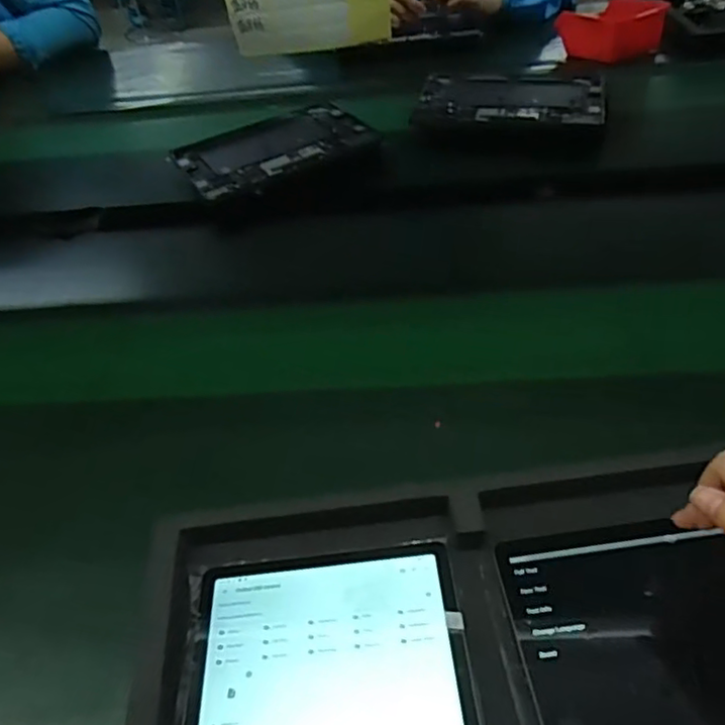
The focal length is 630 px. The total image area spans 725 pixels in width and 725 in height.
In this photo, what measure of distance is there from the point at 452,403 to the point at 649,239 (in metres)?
0.448

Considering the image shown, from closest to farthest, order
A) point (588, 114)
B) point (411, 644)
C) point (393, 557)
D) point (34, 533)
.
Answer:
point (411, 644), point (393, 557), point (34, 533), point (588, 114)

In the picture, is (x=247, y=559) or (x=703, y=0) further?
(x=703, y=0)

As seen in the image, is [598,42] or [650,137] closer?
[598,42]

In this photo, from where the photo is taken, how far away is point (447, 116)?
873 mm

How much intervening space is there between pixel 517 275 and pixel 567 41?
42.4cm

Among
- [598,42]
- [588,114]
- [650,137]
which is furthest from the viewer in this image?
[650,137]

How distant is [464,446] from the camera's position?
49.3cm

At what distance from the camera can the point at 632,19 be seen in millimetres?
921

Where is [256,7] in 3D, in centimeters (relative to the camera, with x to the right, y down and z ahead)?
(-5.7, -19.3, 34.2)

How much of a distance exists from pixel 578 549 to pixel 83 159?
4.114ft

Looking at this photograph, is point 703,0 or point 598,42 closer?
point 598,42

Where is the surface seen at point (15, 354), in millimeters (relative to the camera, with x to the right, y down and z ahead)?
(-428, -9, 777)

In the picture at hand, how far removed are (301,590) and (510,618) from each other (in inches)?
5.27

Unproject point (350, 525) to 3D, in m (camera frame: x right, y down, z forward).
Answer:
(-0.008, 0.119, 0.461)

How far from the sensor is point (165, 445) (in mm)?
690

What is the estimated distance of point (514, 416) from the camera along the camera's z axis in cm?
54.0

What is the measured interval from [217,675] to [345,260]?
60.2 centimetres

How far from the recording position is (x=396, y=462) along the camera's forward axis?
1.587 feet

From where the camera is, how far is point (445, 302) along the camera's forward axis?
2.949 feet

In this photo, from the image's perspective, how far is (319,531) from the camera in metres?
0.461

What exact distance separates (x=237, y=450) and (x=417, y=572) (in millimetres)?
308

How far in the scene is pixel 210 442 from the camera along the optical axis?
672 mm
